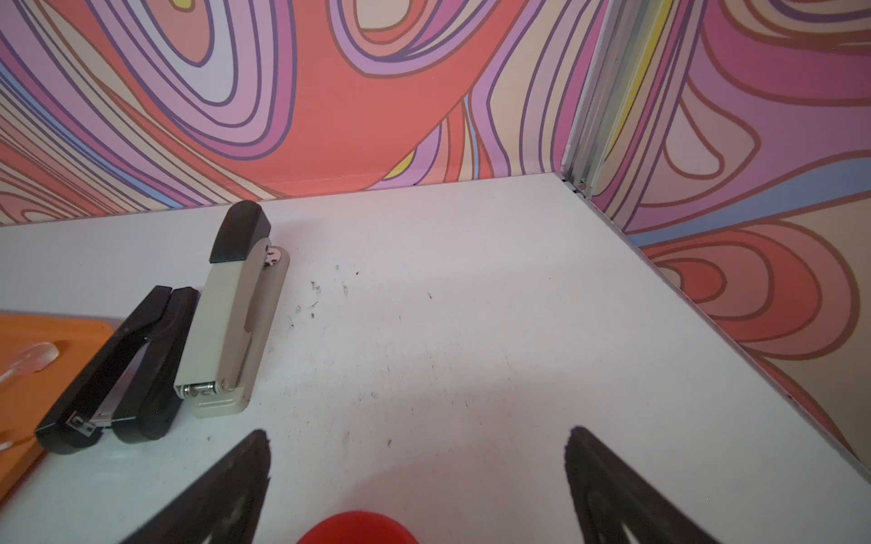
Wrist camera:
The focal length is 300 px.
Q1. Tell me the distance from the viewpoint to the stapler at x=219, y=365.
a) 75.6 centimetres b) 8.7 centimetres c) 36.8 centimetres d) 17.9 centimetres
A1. d

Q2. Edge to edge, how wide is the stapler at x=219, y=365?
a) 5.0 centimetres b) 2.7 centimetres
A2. a

